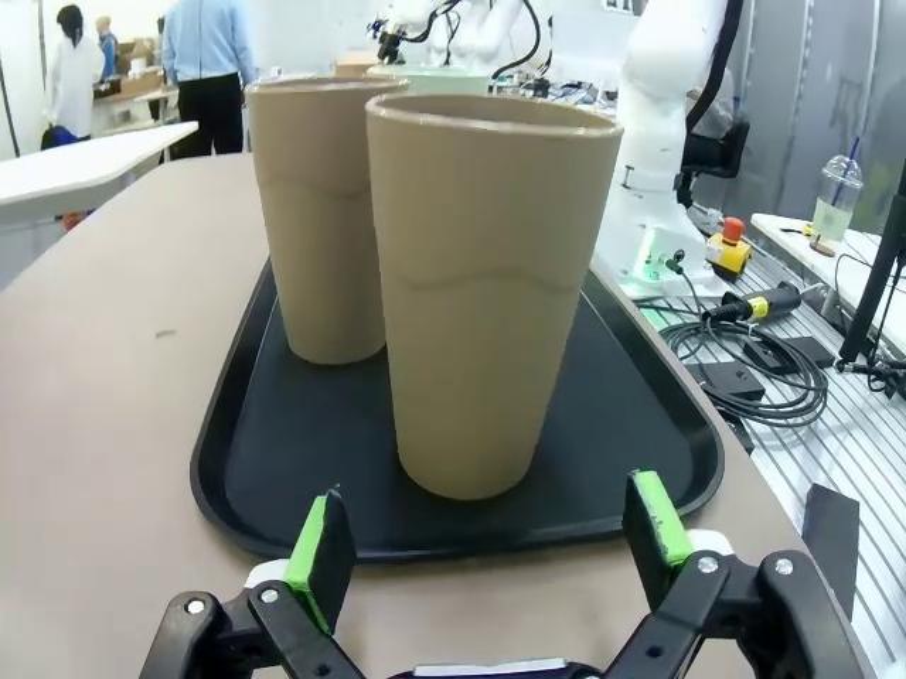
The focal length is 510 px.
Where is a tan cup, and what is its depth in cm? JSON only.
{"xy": [489, 184], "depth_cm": 13.3}
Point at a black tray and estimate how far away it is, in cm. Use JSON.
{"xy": [293, 427], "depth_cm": 25.3}
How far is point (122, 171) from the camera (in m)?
0.856
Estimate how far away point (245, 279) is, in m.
0.394
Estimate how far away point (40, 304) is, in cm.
35.0
